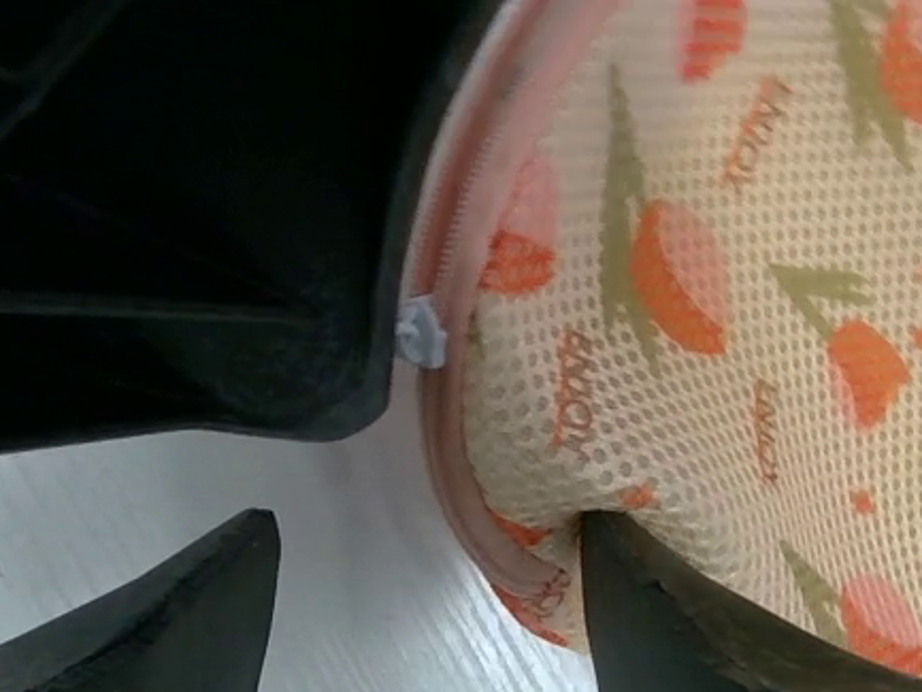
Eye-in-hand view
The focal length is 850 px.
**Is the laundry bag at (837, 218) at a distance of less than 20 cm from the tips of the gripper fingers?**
Yep.

